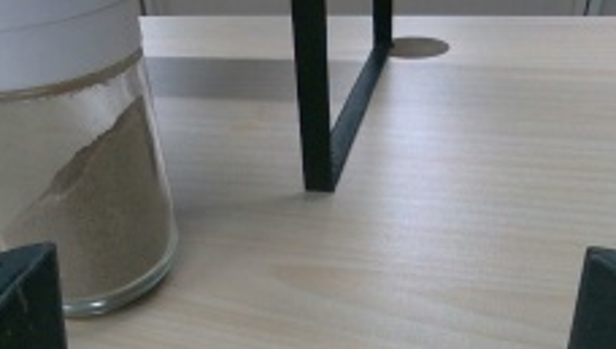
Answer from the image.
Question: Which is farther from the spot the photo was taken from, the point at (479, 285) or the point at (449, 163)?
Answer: the point at (449, 163)

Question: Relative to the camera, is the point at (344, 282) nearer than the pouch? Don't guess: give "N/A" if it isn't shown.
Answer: N/A

